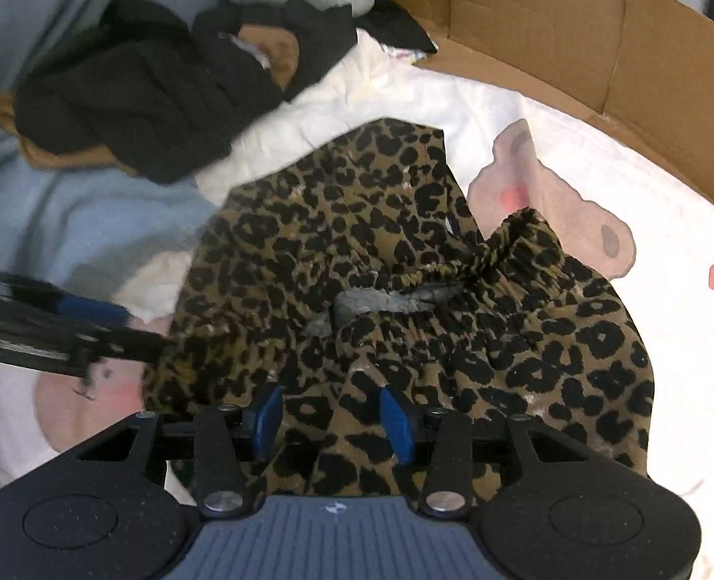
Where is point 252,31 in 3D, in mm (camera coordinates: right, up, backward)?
(-127, 329, -374)

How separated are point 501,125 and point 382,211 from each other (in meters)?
0.19

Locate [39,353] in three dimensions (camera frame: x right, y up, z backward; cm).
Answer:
(-12.6, -2.5, -10.7)

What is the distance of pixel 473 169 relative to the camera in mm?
311

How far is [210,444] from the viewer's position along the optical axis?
0.07 m

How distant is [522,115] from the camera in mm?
334

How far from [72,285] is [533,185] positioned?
1.351 ft

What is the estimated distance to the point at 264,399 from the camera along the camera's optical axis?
0.340 feet

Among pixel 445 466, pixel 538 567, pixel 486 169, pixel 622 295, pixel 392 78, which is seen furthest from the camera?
pixel 392 78

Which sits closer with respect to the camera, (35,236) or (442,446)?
(442,446)

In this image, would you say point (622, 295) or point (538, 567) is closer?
point (538, 567)

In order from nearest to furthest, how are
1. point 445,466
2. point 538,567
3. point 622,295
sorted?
point 538,567
point 445,466
point 622,295

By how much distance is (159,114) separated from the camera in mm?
287

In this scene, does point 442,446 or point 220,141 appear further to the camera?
point 220,141

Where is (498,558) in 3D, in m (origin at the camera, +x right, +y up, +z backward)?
(0.021, -0.037, -0.040)

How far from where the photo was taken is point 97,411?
0.782 feet

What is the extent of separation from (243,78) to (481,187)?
0.27 metres

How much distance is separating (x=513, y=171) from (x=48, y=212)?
17.81 inches

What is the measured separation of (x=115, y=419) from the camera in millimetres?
234

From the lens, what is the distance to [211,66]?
0.33 m

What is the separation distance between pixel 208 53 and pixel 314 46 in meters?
0.12

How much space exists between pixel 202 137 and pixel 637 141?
0.51m

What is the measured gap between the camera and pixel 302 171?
28.9 centimetres
